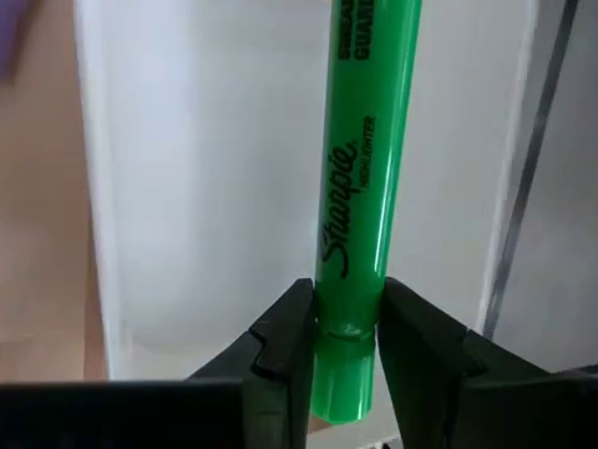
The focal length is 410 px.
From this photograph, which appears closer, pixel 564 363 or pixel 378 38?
pixel 378 38

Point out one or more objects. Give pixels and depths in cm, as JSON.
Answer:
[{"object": "green marker", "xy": [359, 187], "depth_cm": 8.4}]

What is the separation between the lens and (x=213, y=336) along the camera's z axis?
20.0 centimetres

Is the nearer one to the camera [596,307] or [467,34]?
[467,34]

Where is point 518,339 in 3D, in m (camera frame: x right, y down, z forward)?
(0.934, 0.489, 1.680)

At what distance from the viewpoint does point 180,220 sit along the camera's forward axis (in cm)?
18.0

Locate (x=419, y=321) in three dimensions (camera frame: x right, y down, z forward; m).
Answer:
(0.023, 0.019, 0.078)

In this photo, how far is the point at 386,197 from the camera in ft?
0.280

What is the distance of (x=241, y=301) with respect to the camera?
203 mm

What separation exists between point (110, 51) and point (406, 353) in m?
0.148

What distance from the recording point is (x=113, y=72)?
155 mm

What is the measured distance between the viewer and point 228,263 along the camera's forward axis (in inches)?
7.66

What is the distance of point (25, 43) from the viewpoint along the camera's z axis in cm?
14.4

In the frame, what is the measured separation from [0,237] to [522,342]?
1939 millimetres

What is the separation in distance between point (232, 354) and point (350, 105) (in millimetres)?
51

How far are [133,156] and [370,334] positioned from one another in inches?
4.80

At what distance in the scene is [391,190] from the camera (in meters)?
0.085

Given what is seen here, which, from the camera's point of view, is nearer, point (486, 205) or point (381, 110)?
point (381, 110)
